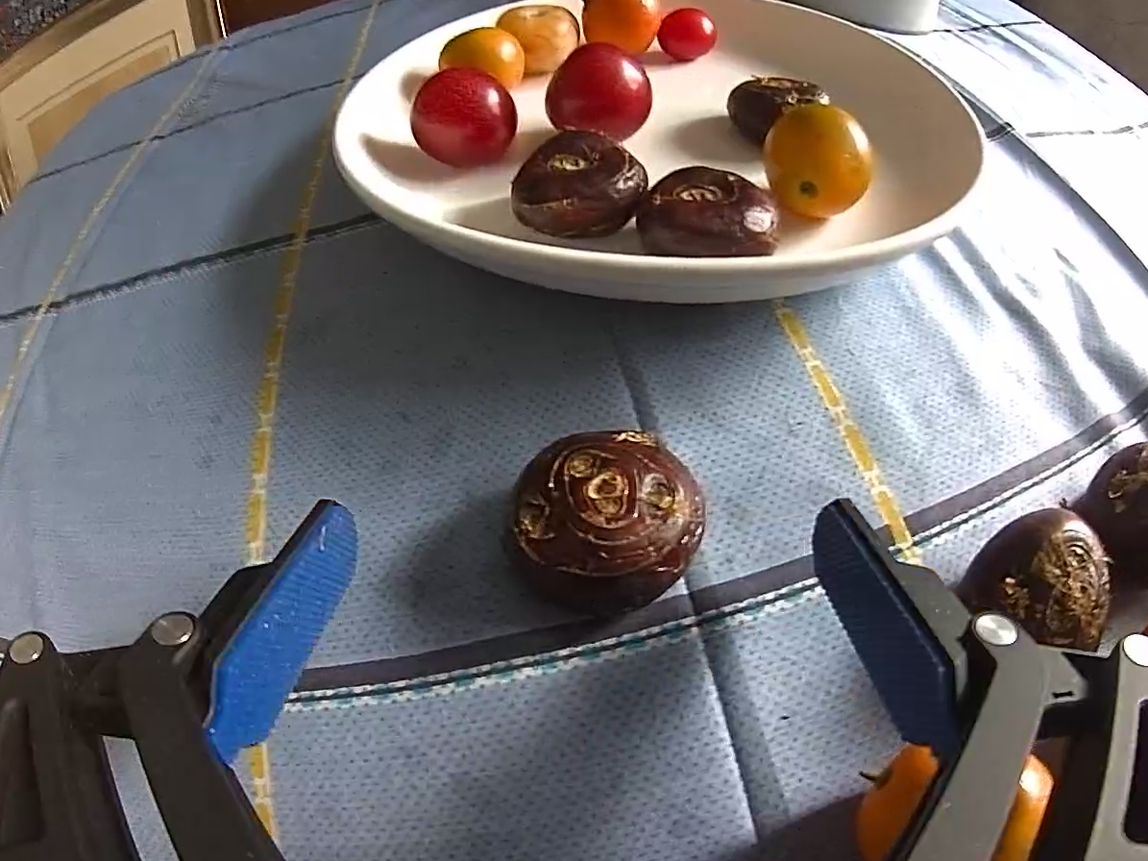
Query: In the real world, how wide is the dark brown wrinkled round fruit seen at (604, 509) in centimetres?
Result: 3.8
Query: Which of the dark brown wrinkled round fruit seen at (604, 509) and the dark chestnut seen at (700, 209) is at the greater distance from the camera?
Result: dark chestnut
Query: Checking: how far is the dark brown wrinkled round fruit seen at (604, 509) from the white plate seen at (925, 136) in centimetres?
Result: 20.2
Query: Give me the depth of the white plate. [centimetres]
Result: 20.3
